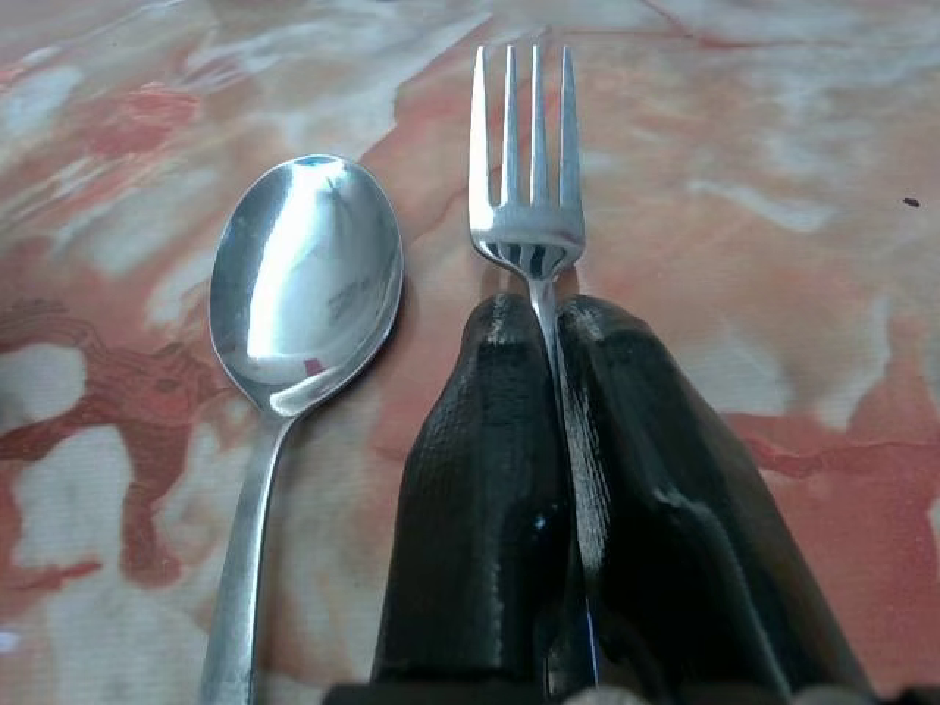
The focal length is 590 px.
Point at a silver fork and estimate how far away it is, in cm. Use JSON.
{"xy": [533, 235], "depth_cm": 13.1}
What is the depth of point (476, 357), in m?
0.077
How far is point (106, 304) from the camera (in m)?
0.128
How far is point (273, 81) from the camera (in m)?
0.199
